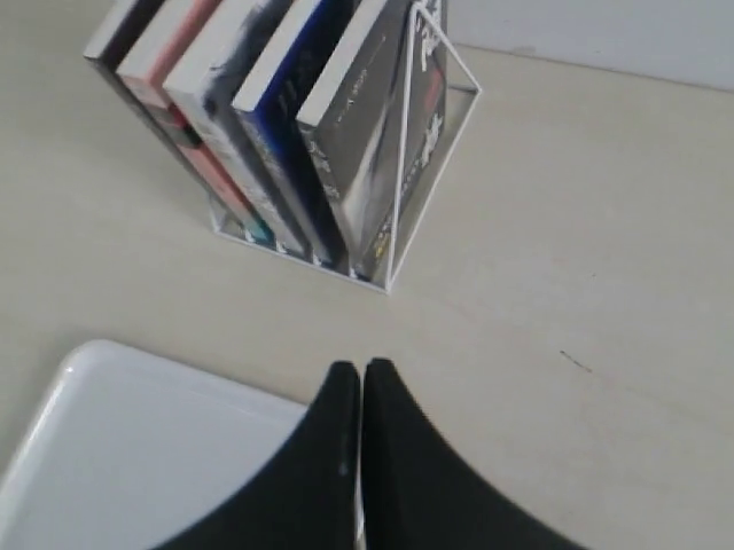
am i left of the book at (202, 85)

No

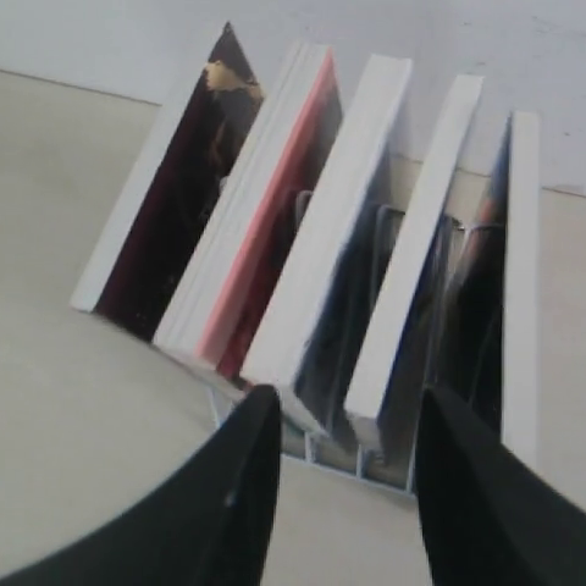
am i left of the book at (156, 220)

No

